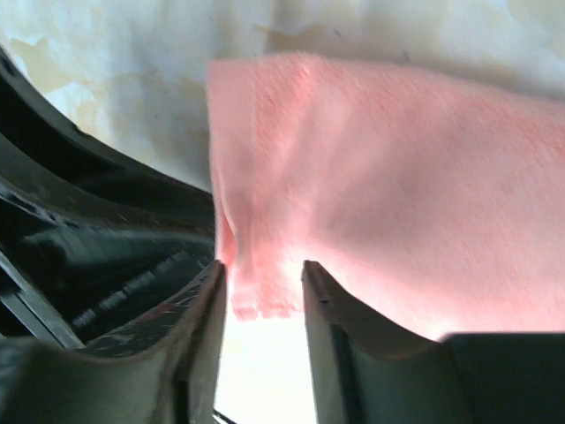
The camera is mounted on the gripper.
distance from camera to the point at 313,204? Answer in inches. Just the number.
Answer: 6.4
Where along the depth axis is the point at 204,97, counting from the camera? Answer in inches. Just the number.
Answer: 6.6
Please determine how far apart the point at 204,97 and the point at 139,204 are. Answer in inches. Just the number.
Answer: 2.1
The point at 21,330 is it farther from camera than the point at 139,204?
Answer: No.
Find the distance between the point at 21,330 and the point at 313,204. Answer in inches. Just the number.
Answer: 4.5
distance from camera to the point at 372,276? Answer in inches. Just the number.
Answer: 6.7
